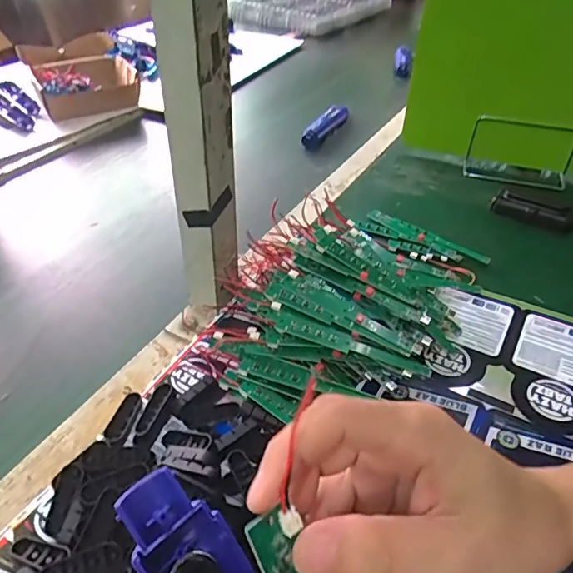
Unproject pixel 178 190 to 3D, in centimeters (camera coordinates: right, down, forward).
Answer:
(-9.7, -8.7, 45.4)

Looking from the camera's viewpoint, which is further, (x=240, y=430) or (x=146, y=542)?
(x=240, y=430)

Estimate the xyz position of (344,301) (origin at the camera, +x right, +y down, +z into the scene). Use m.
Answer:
(0.054, 0.014, 0.473)

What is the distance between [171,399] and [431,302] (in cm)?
27.2

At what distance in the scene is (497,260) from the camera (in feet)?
2.689

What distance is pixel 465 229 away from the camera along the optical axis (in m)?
0.778

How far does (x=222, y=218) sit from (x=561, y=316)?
0.365 m

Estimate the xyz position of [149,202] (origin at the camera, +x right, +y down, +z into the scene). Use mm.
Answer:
(-196, -120, 721)

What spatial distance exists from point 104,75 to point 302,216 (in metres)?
0.703

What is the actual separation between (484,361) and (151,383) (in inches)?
12.31

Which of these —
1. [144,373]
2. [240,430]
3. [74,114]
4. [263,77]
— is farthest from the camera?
[263,77]

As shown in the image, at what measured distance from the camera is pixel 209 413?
0.422 m

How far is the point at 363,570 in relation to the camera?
17.7 cm

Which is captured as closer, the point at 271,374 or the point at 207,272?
the point at 271,374

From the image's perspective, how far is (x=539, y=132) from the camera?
2.651 feet

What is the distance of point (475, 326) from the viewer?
517 millimetres

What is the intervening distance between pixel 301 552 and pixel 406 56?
4.173 ft

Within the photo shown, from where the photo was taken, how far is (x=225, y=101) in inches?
16.19

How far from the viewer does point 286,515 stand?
0.584 feet

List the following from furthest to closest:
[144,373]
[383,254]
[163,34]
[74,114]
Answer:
[74,114]
[383,254]
[144,373]
[163,34]

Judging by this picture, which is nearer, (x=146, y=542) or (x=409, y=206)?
(x=146, y=542)

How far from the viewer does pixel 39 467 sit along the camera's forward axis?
0.404m

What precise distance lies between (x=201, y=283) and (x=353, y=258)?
0.155 metres
